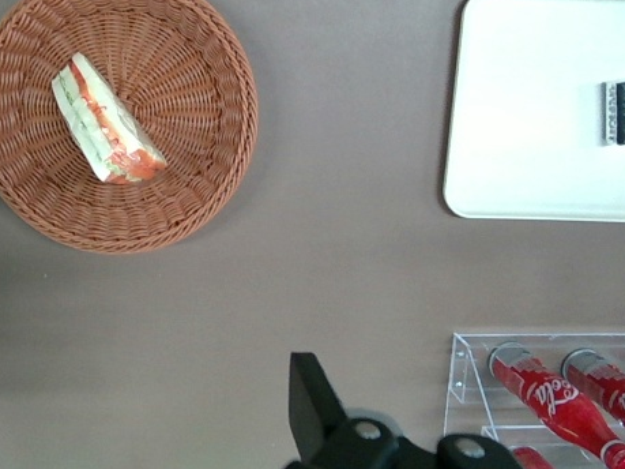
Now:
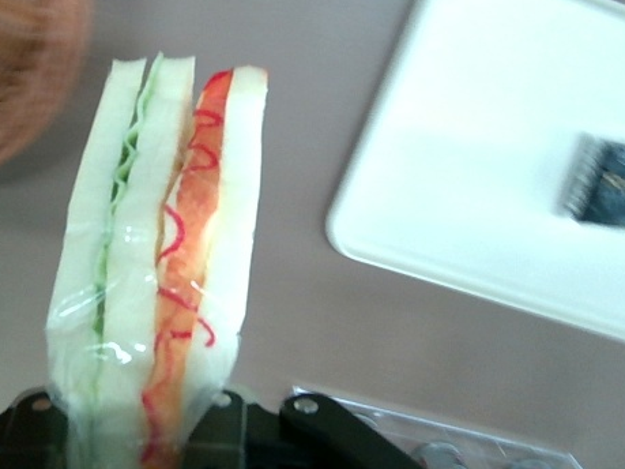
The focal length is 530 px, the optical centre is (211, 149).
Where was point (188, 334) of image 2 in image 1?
moved
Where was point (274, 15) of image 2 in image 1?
[367, 64]
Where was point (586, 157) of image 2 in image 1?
[610, 99]
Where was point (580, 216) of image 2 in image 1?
[620, 140]
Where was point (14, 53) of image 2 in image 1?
[203, 137]
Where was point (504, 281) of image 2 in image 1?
[582, 205]
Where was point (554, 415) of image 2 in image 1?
out of view
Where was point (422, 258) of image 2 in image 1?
[517, 204]
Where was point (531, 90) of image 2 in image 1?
[554, 65]
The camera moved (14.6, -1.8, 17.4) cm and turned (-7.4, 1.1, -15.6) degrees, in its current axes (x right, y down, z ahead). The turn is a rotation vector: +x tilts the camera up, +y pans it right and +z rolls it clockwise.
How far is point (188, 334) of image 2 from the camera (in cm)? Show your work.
Same point in image 1: it moved, so can't triangulate
Depth ~ 10.7 cm
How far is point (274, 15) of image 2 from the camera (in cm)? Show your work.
Same point in image 1: (367, 64)
Lens distortion: small
With the camera's turn undone = (367, 64) rotated by (7.4, -1.1, 15.6) degrees = (386, 39)
Parallax in x = 386 - 274 = 112 px
Pixels from centre = 386 - 211 = 175 px
Depth = (focal length * move right - pixels from centre * move ahead) / parallax = (530 * 14.6 - 175 * 17.4) / 112 = (7738 - 3045) / 112 = 4693 / 112 = 41.9 cm
